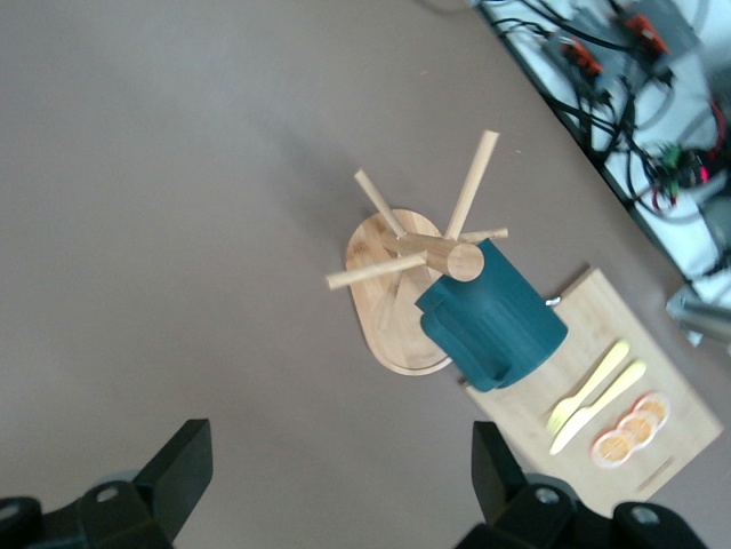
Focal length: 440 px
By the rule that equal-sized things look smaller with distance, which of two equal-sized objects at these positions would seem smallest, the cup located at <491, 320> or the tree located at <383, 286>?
the tree

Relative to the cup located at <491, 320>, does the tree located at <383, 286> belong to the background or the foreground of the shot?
the background

